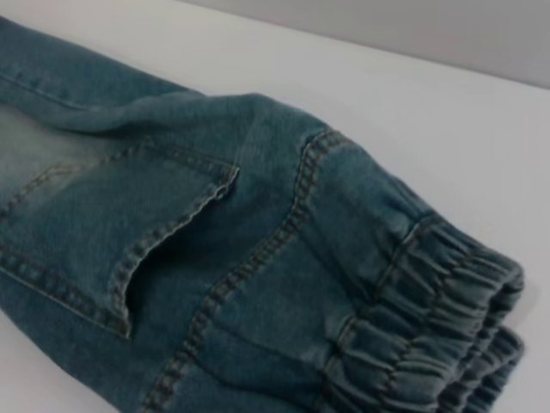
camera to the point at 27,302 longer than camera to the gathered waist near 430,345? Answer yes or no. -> yes
